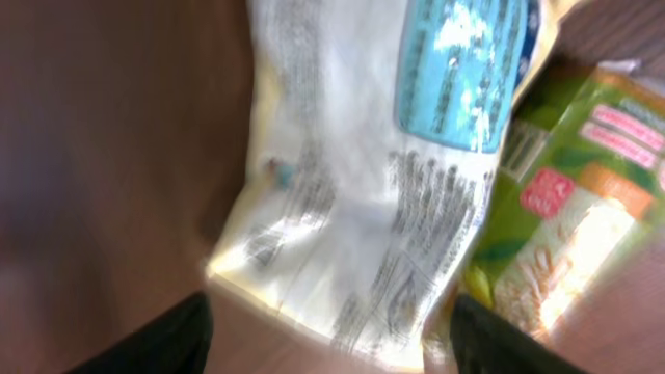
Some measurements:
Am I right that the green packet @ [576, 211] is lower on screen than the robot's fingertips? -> no
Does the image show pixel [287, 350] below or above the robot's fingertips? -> below
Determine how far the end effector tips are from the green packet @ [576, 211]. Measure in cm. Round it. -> roughly 9 centimetres
